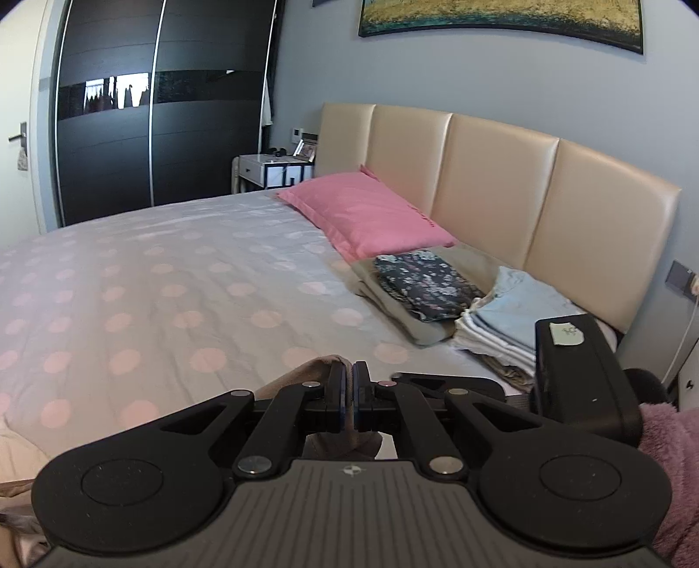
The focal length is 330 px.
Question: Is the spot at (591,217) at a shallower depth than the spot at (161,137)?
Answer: Yes.

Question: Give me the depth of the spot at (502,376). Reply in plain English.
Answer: Roughly 617 mm.

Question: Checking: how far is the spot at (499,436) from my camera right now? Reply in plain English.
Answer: That's 65 mm.

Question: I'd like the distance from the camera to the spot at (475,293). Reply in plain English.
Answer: 781 mm.

